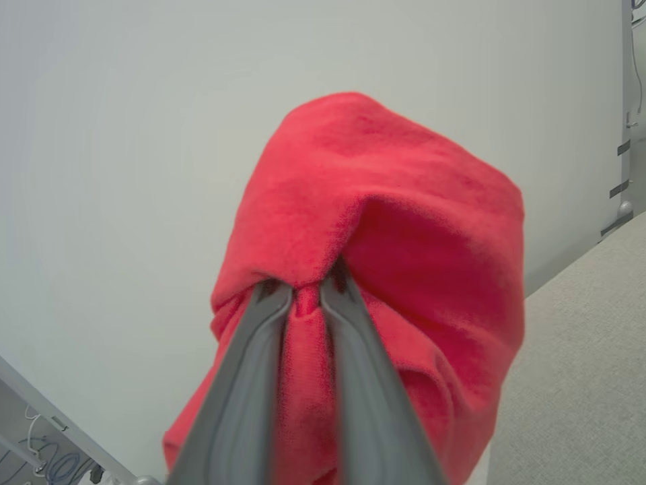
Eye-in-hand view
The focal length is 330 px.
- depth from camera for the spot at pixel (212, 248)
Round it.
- 47 cm.
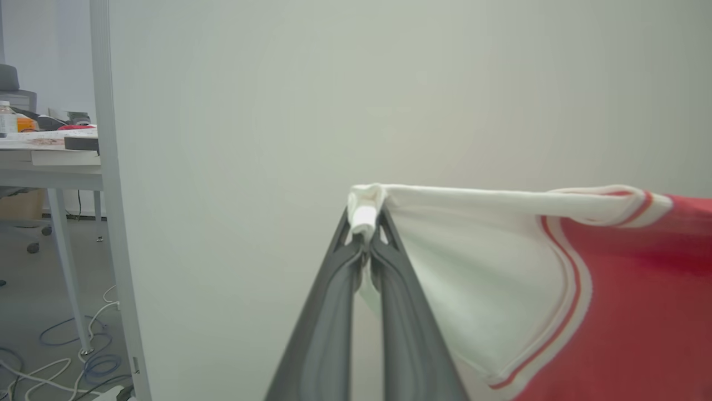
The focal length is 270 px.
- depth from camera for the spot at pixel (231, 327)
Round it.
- 40 cm.
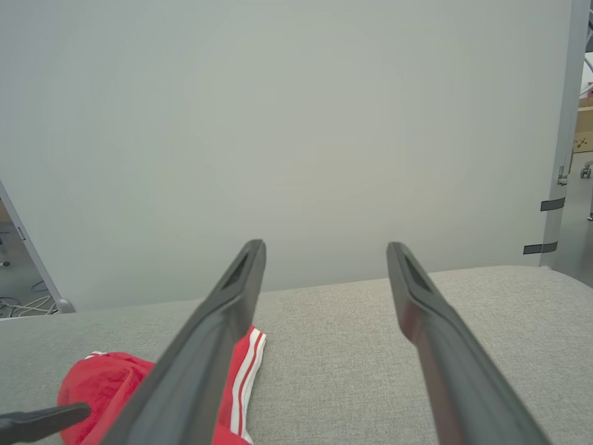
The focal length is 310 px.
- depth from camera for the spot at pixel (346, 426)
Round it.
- 24 cm.
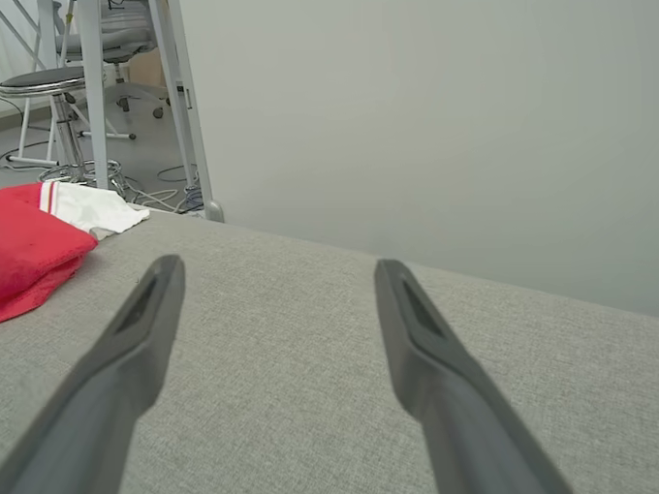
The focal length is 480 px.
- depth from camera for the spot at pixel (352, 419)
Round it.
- 27 cm.
